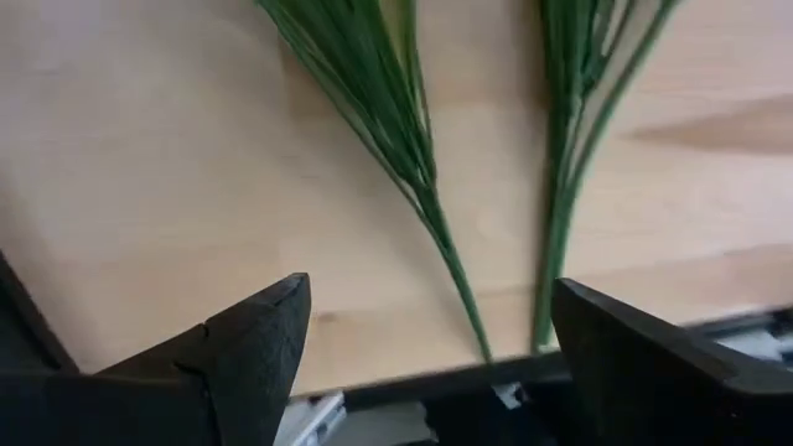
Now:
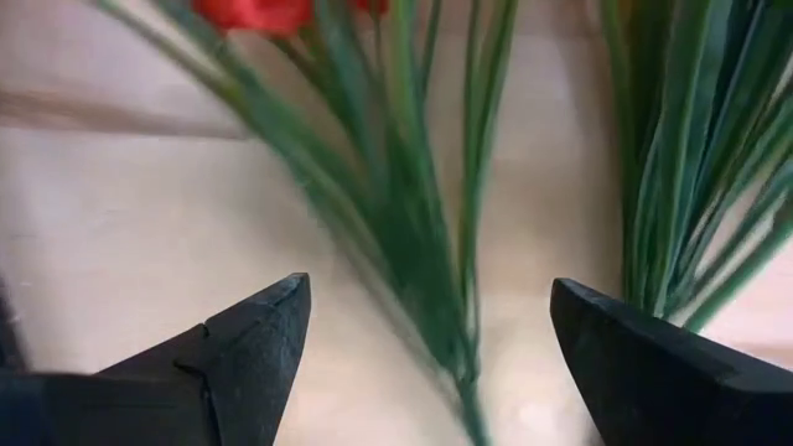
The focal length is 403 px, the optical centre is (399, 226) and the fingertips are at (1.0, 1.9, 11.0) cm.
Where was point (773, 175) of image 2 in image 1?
out of view
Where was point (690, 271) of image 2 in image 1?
[598, 50]
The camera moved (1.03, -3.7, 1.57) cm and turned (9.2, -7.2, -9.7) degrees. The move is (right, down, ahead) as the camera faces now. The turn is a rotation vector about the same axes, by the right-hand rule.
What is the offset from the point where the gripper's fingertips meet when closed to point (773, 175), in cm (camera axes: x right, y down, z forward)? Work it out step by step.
Match in image 1: out of view, so can't triangulate
Estimated depth ~ 11.1 cm
Right of the camera ~ 10.5 cm
Down from the camera ~ -1.4 cm
From the fingertips = (right, down, depth) - fingertips = (10.5, -1.4, 11.1) - (1.0, 1.9, 11.0) = (9.5, -3.3, 0.1) cm
Between the fingers? no
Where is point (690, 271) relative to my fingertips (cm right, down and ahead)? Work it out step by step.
Match in image 1: (598, 50)
Lens distortion: small
Without the rotation = (598, 50) rotated by (-9.2, 7.2, 9.7) degrees = (676, 153)
Disparity in y = 153 - 271 = -118 px
Pixels from centre = 153 - 226 = -73 px
Depth = (focal length * move down - pixels from centre * move ahead) / disparity = (403 * (-3.7) - (-73) * 1.57) / (-118) = (-1491.1 - (-114.61)) / (-118) = -1376.49 / (-118) = 11.7 cm
Right of the camera ~ 8.6 cm
Down from the camera ~ 1.4 cm
From the fingertips = (right, down, depth) - fingertips = (8.6, 1.4, 11.7) - (1.0, 1.9, 11.0) = (7.6, -0.5, 0.7) cm
Between the fingers? no
